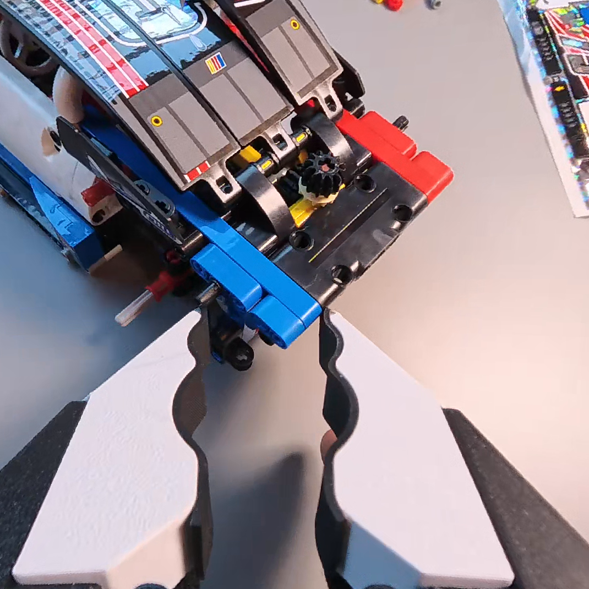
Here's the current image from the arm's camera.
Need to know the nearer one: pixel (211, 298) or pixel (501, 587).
Pixel (501, 587).
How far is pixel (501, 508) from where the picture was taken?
Approximately 7.0cm.
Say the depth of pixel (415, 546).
Approximately 6.2cm.
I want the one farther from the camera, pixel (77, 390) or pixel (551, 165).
Pixel (551, 165).
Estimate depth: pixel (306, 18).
Approximately 15.2cm.
